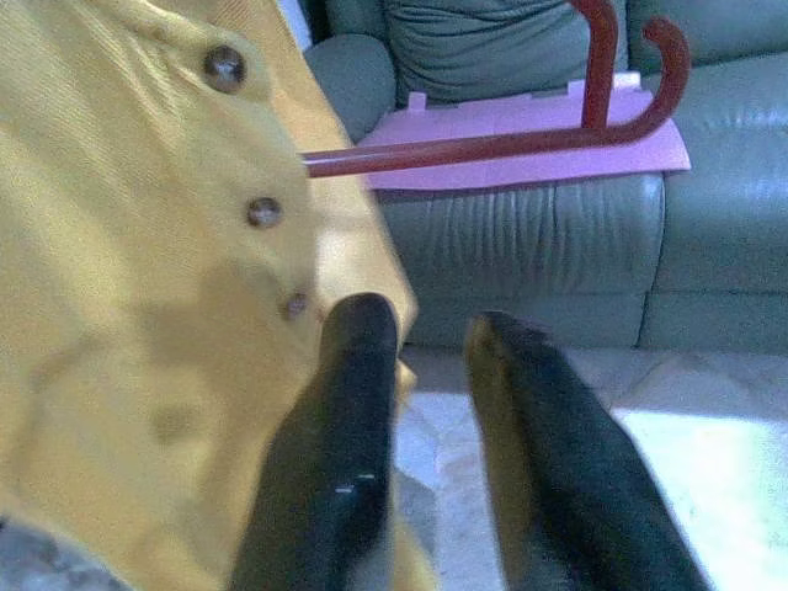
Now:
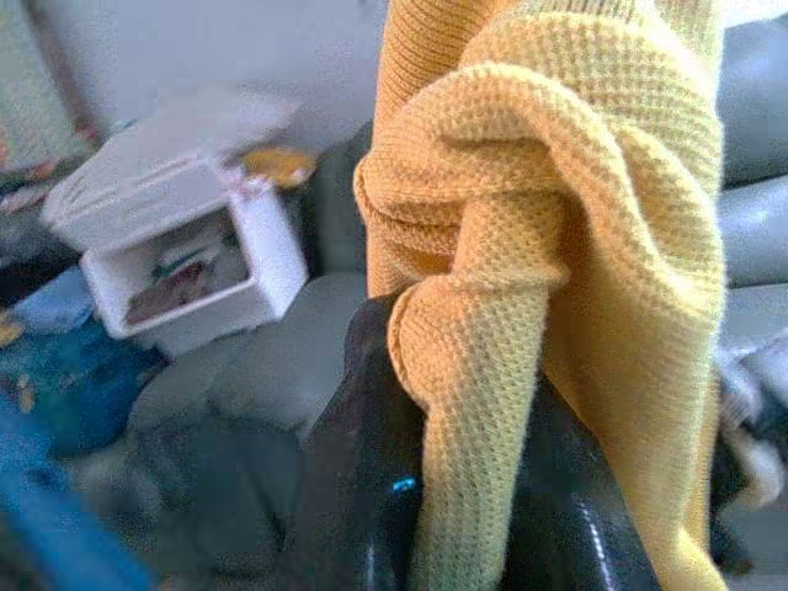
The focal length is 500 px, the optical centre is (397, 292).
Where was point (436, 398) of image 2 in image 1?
moved
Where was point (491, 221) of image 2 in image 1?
moved
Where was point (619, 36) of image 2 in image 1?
out of view
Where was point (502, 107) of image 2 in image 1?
moved
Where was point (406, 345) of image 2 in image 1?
moved
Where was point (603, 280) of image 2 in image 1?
moved
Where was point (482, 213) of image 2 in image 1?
moved
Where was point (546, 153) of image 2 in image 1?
moved
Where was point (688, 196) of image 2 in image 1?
moved
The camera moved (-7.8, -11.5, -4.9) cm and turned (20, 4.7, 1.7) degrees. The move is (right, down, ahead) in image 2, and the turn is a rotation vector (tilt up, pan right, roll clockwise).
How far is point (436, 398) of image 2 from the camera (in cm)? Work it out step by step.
Match in image 1: it moved, so can't triangulate
Estimated depth ~ 5.7 cm
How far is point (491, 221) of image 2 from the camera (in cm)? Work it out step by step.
Match in image 1: it moved, so can't triangulate
Estimated depth ~ 5.9 cm
